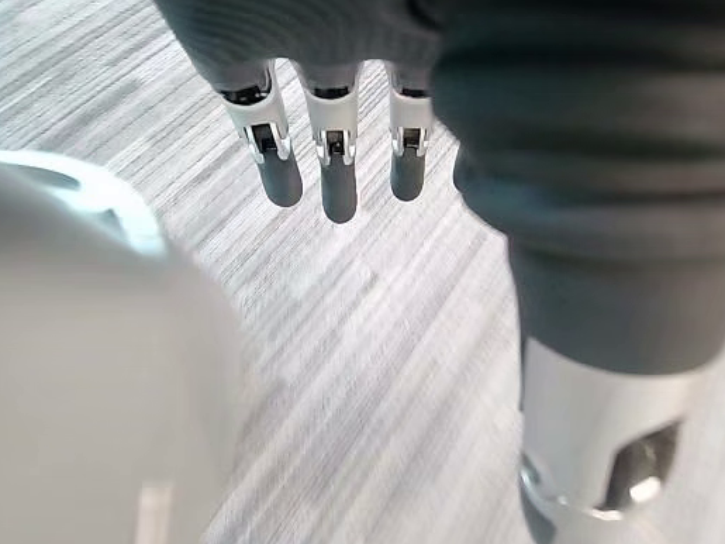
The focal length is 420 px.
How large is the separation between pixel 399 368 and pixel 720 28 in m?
0.637

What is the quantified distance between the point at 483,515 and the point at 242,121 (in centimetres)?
76.0

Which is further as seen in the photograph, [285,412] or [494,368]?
[494,368]

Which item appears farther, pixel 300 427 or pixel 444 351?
pixel 444 351

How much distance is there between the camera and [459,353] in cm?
71.4

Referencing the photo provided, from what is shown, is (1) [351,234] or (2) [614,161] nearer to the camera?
(2) [614,161]

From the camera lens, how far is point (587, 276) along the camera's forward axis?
0.164 feet

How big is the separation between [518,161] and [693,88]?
0.016 m

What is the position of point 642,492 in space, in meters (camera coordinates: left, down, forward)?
(-0.042, 0.033, 0.064)

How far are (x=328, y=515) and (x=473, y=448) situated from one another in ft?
0.880

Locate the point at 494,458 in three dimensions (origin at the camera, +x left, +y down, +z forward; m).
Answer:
(-0.226, 0.318, 0.723)

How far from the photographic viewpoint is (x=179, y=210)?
0.528 m

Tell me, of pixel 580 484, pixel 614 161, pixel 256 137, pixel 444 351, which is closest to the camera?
pixel 614 161

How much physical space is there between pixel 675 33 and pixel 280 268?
560 mm

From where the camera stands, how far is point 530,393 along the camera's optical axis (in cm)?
6.6

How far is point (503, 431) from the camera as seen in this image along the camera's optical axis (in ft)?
2.429

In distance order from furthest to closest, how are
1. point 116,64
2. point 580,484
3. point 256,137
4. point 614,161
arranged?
point 116,64 → point 256,137 → point 580,484 → point 614,161

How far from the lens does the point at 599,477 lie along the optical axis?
63mm

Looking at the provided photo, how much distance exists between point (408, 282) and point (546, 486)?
613 mm

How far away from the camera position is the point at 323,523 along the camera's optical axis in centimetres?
56.3

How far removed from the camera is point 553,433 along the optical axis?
0.211ft

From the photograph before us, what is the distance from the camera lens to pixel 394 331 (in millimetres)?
657

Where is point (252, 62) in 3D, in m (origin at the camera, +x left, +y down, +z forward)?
(0.021, -0.039, 0.080)
